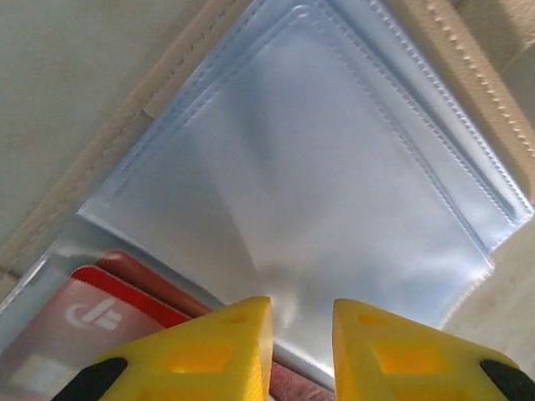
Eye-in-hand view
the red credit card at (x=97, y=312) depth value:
9 centimeters
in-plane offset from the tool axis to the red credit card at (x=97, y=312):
left 4 centimeters, up 1 centimeter
